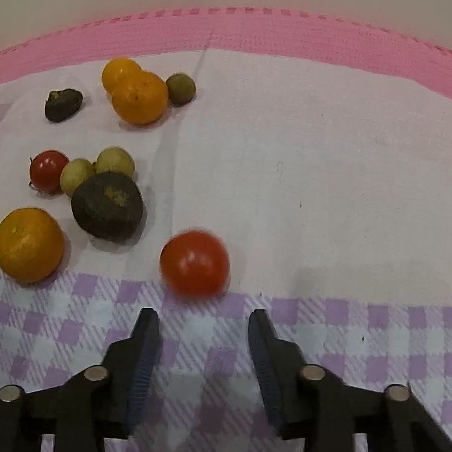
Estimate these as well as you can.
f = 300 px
| the red tomato @ (194, 260) physical width | 2.9 cm |
| far object the brown-green fruit @ (180, 84) vs the red tomato @ (194, 260) | The brown-green fruit |
| the dark fruit @ (108, 208) z distance from camera | 13.9 cm |
